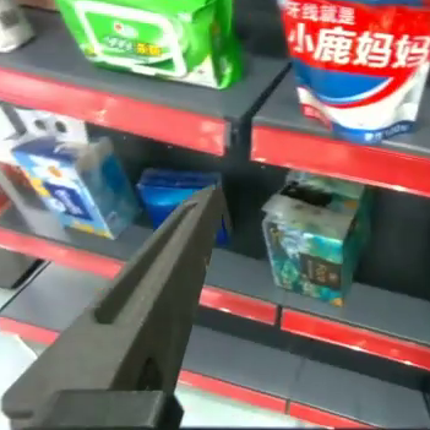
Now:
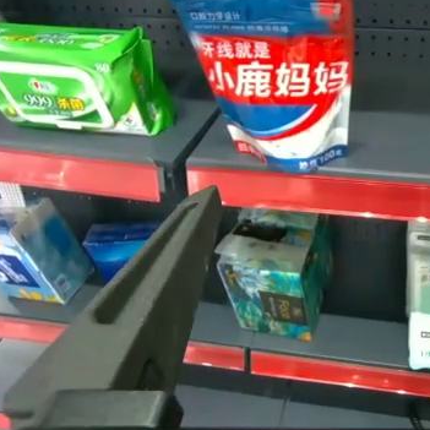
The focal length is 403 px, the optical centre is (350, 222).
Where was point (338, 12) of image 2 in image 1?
out of view
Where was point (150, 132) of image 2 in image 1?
[218, 86]
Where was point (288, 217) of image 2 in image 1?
[335, 184]
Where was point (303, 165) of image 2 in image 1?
[368, 137]
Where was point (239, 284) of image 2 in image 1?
[281, 244]
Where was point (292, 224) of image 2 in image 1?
[338, 191]
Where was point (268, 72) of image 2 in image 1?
[350, 39]
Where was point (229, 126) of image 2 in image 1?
[299, 89]
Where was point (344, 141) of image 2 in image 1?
[412, 117]
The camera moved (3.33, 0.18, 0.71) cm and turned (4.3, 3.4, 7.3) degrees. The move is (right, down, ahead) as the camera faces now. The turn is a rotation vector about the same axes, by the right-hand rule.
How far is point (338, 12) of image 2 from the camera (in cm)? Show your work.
Match in image 1: out of view, so can't triangulate
Depth by eye ≈ 32.7 cm
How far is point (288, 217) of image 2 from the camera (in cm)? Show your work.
Match in image 1: (335, 184)
Lens distortion: small
Without the rotation = (335, 184) rotated by (-4.3, -3.4, -7.3) degrees = (308, 218)
Parallax in x = 308 - 288 = 20 px
Pixels from centre = 308 - 350 = -42 px
Depth = (focal length × move right - pixels from centre × move ahead) / parallax = (403 × 3.33 - (-42) × 0.71) / 20 = (1341.99 - (-29.82)) / 20 = 1371.81 / 20 = 68.6 cm
